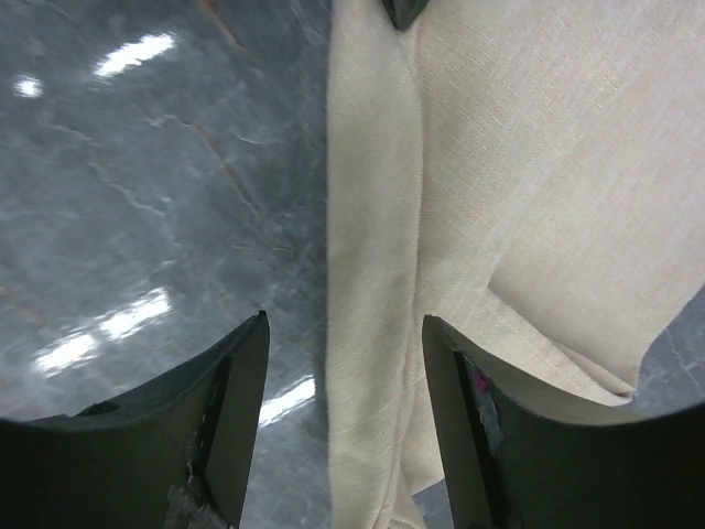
> Tell me the distance from the viewpoint to the point at (693, 201). (Unit: m)
0.248 metres
> Can you tell if the point at (600, 399) is more than 0.1 metres away from the camera? (Y/N)
Y
> I'm trying to figure out if the point at (476, 107) or the point at (636, 496) is closer to the camera. Which?
the point at (636, 496)
> Range to the point at (169, 29) in m?
0.149 metres
